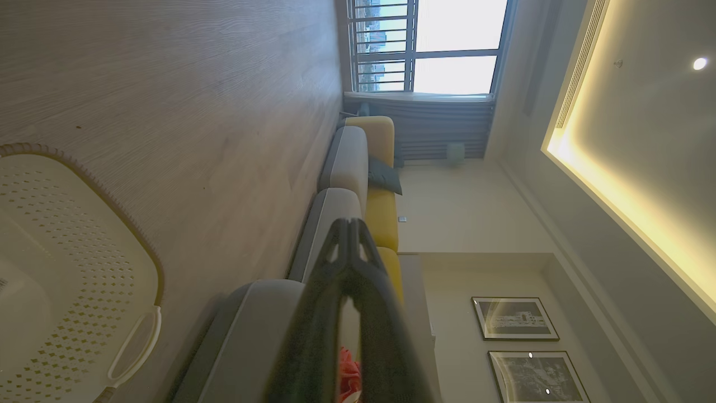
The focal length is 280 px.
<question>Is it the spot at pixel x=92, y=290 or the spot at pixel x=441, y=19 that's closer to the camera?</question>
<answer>the spot at pixel x=92, y=290</answer>
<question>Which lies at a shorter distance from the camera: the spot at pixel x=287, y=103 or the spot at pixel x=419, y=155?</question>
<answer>the spot at pixel x=287, y=103</answer>
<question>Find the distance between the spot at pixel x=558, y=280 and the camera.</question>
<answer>roughly 2.72m</answer>
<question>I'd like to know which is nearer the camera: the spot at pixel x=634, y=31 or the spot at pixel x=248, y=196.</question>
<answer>the spot at pixel x=248, y=196</answer>
